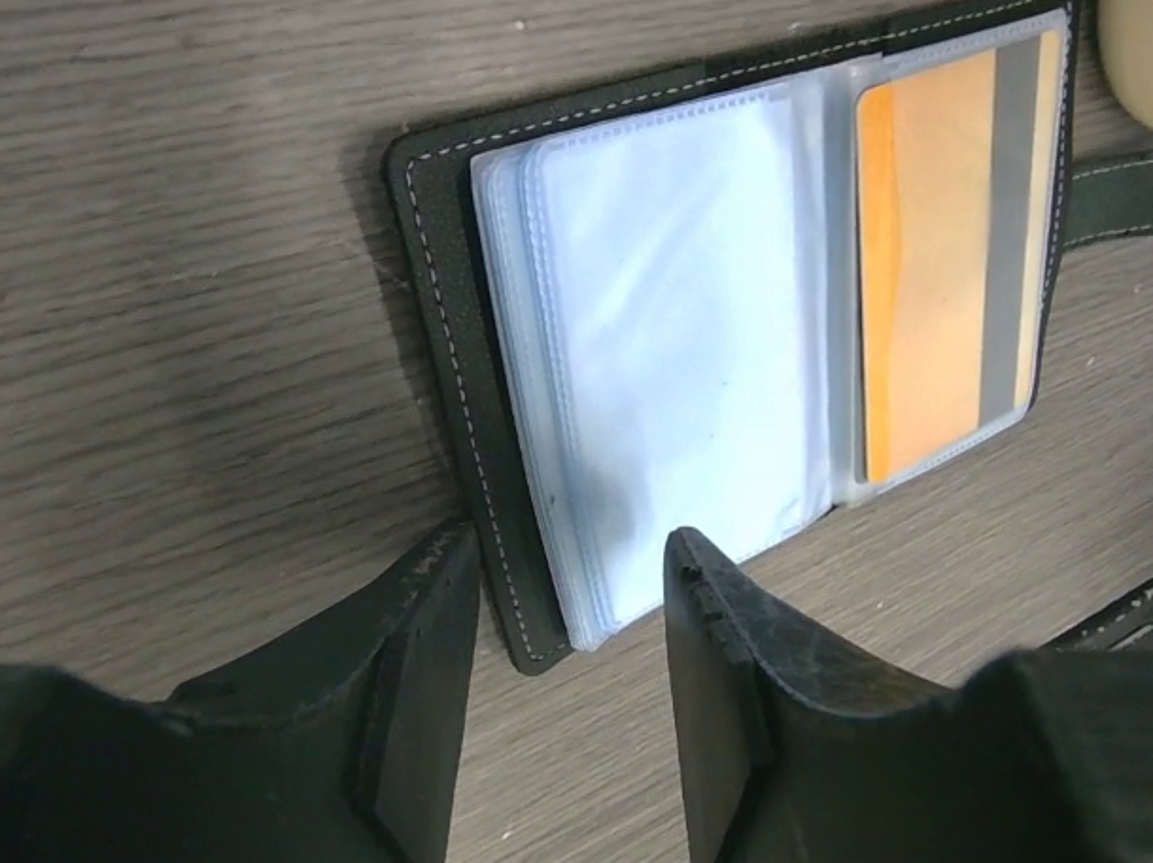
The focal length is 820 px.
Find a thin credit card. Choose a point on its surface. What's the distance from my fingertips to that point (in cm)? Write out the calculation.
Where the fingertips would meet: at (566, 541), depth ≈ 14.9 cm
Thin credit card: at (955, 125), depth ≈ 15.7 cm
Ahead = object depth - fingertip depth = 15.7 - 14.9 = 0.8 cm
Right of the fingertips ≈ 7.5 cm
Down from the fingertips ≈ -7.9 cm
Straight-line distance = √(ahead² + right² + down²) = √(0.8² + 7.5² + (-7.9)²) = 10.9 cm
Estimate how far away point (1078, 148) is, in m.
0.194
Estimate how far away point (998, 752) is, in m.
0.038
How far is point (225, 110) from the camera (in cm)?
10.8
